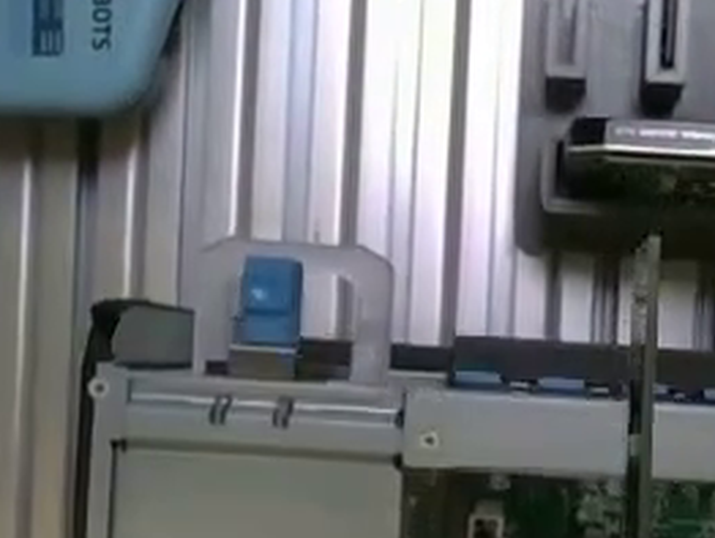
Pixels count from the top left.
Prompt: Estimate the distance between the camera and the spot at (478,482).
Response: ~0.383 m

Prompt: Checking: how far is the spot at (672,80) from my camera right now?
Response: ~0.378 m

Prompt: From the spot at (192,157), how far is the spot at (672,80)?
Response: ~0.182 m

Prompt: What's the length of the vector from the spot at (186,386) to the spot at (478,482)?
Response: ~0.164 m

Prompt: Which sits closer to the camera, the spot at (206,413) or the spot at (427,45), in this frame?
Response: the spot at (206,413)

Prompt: What's the camera depth reading for the spot at (192,157)?
Response: ~0.430 m

Prompt: Which of the spot at (45,271) and the spot at (186,386) is at the front, depth-wise?
Response: the spot at (186,386)

